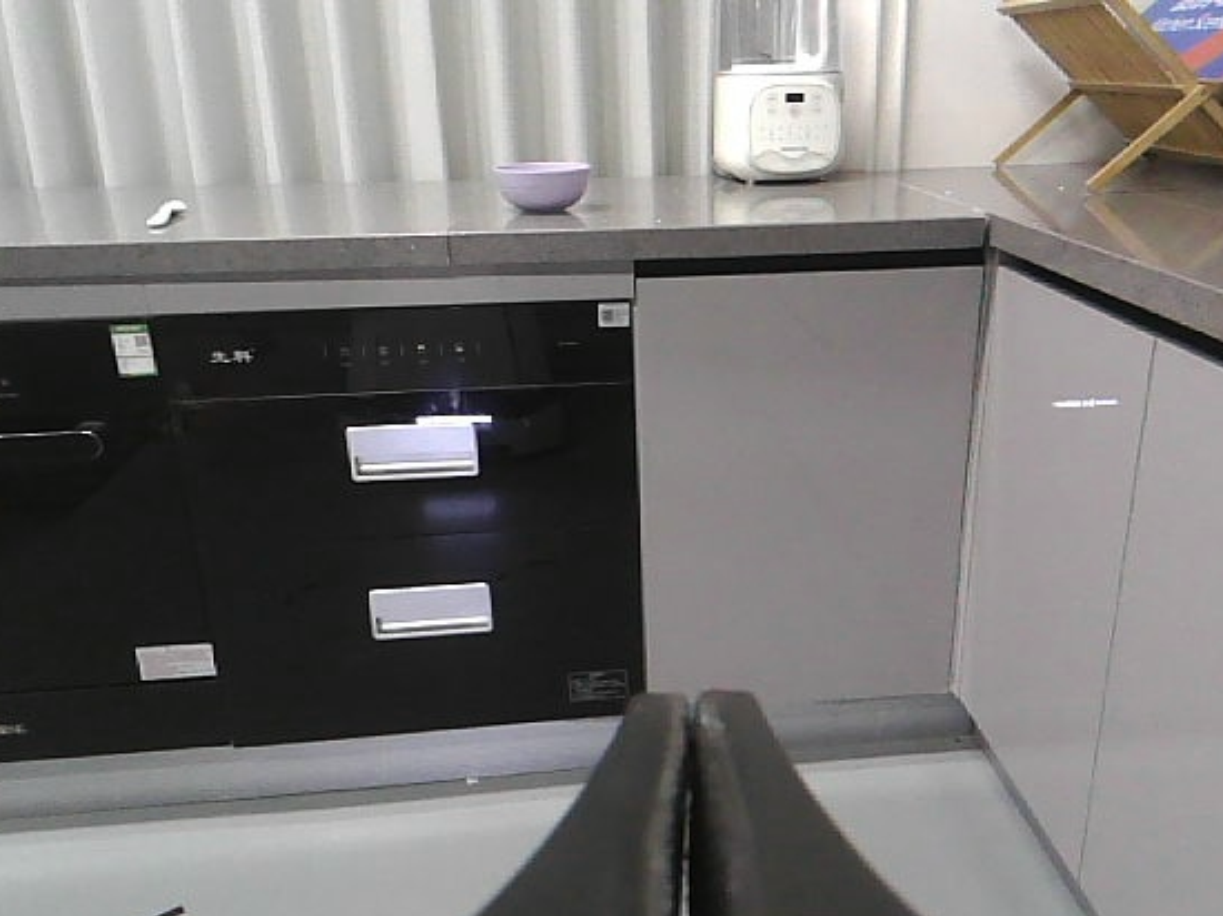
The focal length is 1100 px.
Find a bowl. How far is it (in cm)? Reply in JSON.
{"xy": [534, 187], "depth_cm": 145.3}
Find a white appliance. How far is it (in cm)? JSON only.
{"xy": [777, 123], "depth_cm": 173.7}
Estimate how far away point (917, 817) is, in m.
1.559
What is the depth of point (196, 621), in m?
1.496
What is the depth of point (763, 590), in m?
1.584
